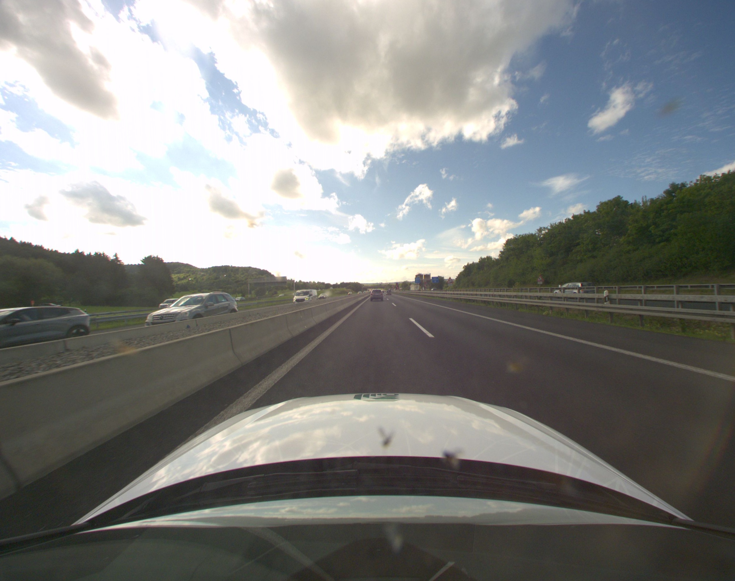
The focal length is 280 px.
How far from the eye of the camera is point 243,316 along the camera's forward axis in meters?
11.4

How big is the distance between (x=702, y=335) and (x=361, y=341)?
9801 mm

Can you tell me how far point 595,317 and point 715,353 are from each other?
9.08m

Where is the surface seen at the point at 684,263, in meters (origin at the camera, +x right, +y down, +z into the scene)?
(33.47, -2.63, 29.55)

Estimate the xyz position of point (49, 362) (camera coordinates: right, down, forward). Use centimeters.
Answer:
(-449, 102, 383)

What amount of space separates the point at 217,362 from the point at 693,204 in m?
48.3

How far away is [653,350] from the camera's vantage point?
6312mm

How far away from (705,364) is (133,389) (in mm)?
9347

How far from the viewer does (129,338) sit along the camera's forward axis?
6.09 m

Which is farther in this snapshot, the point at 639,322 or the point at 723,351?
the point at 639,322

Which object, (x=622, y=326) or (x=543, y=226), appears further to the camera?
(x=543, y=226)

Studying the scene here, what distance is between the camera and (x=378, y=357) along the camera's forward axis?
20.5 feet

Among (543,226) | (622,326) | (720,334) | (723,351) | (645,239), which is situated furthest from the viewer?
(543,226)

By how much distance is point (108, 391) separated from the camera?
3060 millimetres

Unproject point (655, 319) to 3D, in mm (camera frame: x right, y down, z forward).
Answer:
(12019, 1293, 11690)

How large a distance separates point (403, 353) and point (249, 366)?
3.39 metres

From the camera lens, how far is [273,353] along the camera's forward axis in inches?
269

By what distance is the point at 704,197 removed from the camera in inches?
1262

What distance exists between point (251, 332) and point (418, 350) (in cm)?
410

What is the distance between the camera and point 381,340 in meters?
8.48

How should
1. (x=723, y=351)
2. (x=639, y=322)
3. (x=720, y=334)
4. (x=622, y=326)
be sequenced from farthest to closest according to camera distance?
(x=639, y=322), (x=622, y=326), (x=720, y=334), (x=723, y=351)

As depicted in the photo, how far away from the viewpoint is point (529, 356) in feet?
19.8

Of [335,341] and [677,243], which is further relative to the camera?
[677,243]
